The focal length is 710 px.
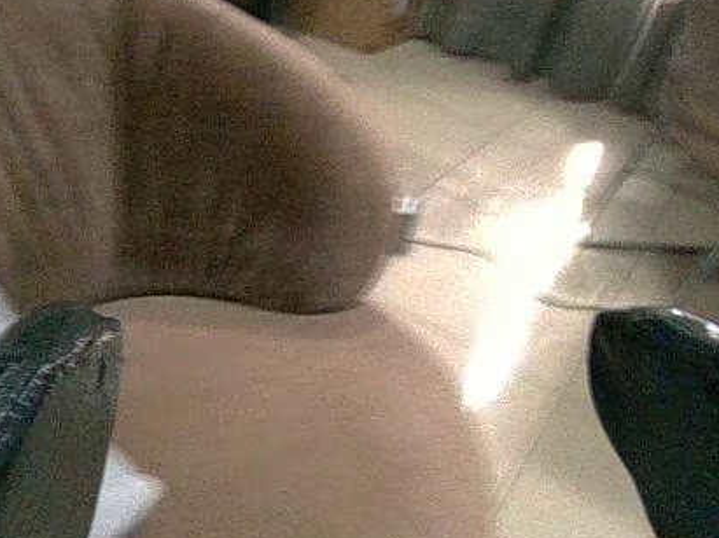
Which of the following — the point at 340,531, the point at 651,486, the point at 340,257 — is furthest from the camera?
the point at 340,257

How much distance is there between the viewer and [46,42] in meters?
0.625

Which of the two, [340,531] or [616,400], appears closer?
[616,400]

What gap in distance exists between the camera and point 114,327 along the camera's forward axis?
91 mm

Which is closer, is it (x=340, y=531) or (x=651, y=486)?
(x=651, y=486)

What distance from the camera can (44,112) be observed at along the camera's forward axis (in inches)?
24.78

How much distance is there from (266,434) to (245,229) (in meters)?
0.228

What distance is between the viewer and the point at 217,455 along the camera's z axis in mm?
564

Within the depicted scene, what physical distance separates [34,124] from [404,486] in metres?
0.457

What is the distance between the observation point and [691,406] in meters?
0.084

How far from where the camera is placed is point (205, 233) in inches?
28.65

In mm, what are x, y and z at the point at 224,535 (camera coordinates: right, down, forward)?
(-99, 195, 508)

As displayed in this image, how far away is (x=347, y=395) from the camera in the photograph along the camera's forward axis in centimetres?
65.8

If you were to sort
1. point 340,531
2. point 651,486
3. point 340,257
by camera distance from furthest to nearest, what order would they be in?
point 340,257, point 340,531, point 651,486

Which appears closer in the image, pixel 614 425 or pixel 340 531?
pixel 614 425

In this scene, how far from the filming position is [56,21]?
63.2 centimetres

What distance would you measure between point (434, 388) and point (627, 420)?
23.83 inches

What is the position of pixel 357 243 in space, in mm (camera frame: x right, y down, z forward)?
(-3, -26, 746)

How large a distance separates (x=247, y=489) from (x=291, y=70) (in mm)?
404

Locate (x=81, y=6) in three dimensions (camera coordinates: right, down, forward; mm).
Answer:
(-262, -248, 649)

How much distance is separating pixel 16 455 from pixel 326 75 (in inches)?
27.85

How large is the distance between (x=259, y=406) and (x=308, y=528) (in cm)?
13.1

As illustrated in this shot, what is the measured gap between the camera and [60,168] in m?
0.647
